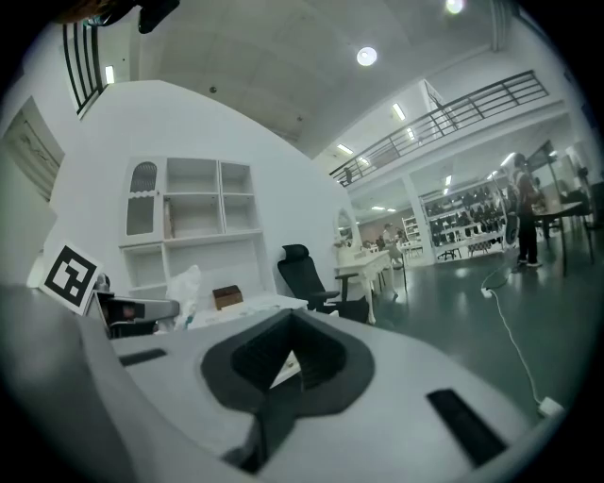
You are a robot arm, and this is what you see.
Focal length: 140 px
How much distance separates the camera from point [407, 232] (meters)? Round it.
4.07

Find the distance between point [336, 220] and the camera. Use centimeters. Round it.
204

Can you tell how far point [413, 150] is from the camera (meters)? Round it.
2.58

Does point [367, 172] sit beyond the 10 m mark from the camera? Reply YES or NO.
NO

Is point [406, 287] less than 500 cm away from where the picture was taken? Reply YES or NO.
YES

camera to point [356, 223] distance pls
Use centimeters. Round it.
242

